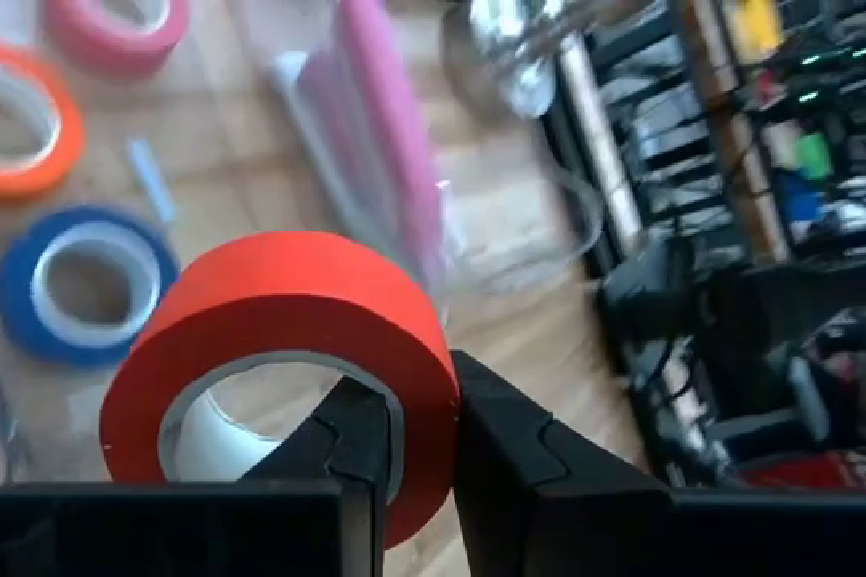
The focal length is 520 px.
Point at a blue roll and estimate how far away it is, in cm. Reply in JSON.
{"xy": [92, 231], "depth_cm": 18.9}
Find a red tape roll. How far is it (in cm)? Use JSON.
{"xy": [299, 294], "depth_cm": 7.5}
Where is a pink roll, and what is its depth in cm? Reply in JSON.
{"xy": [121, 47], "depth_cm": 23.9}
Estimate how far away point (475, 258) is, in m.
0.433
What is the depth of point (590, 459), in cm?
6.3
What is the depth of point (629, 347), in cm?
55.0
